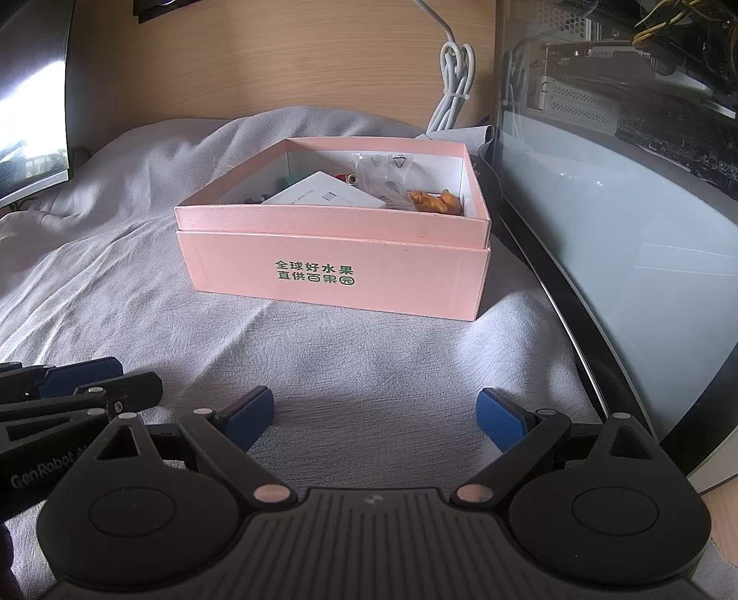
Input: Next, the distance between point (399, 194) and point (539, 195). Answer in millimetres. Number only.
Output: 116
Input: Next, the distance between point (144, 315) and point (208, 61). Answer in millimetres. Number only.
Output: 373
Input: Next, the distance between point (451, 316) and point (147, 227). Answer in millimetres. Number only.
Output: 329
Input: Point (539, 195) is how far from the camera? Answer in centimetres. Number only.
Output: 23.0
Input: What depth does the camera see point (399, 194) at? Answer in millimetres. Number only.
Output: 279
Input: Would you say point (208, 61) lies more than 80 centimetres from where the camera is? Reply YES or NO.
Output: NO
